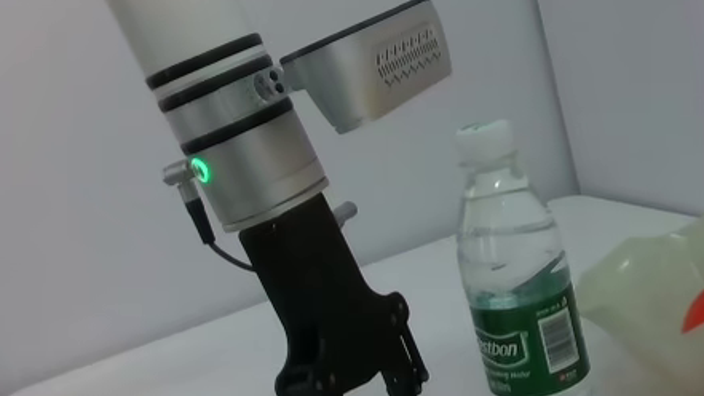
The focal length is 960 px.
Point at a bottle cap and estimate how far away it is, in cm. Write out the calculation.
Location: (484, 144)
Edges: (459, 149), (513, 136)
Size in pixels = sqrt((513 - 459)^2 + (149 - 136)^2) = 56 px
Real size: about 3.0 cm
Depth = focal length * real size / size in pixels = 960 * 3.0 / 56 = 51.4 cm
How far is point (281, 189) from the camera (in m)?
0.454
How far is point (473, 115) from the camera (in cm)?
103.5
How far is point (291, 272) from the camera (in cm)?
46.2
